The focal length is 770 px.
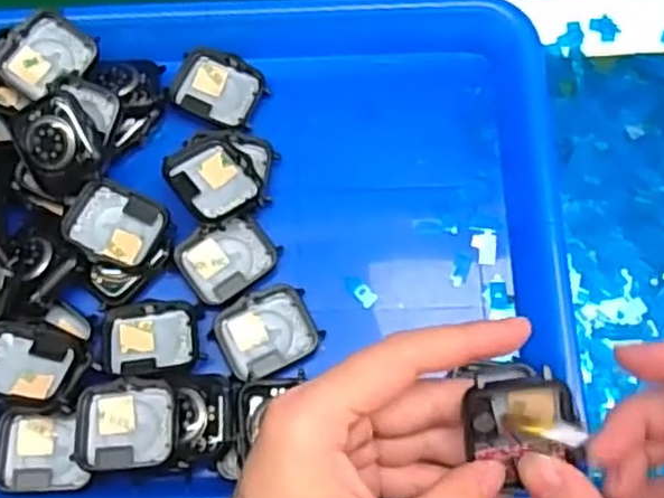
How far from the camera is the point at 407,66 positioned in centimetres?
39.5

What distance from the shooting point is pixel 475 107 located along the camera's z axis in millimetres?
391

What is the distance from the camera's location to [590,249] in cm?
37.7

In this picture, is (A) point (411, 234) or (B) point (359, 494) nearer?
(B) point (359, 494)

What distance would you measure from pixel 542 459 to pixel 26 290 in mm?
232

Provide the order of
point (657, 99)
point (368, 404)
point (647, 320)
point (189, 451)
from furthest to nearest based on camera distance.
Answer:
point (657, 99) > point (647, 320) > point (189, 451) > point (368, 404)

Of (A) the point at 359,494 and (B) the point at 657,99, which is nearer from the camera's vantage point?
(A) the point at 359,494

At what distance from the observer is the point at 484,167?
0.389m

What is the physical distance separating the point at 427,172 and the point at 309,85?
7.5 cm

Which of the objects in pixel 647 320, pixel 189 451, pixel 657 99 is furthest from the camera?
pixel 657 99

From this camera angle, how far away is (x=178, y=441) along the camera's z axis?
0.327 m

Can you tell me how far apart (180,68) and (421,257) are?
15.7 cm

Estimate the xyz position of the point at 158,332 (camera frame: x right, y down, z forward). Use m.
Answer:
(-0.081, 0.039, 0.361)

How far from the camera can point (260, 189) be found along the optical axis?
37.2 centimetres

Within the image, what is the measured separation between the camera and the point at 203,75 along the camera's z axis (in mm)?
399

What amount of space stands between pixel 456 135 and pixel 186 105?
0.138 m

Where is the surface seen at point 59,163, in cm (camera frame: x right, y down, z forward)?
(-12.5, -3.9, 35.6)

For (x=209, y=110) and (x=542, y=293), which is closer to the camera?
(x=542, y=293)

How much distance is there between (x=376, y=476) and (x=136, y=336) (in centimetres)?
13.6

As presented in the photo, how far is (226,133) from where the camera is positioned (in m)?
0.385

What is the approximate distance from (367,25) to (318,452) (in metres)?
0.236

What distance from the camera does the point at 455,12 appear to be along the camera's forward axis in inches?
15.45

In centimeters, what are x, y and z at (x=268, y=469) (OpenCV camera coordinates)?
(-2.0, 7.1, 24.7)
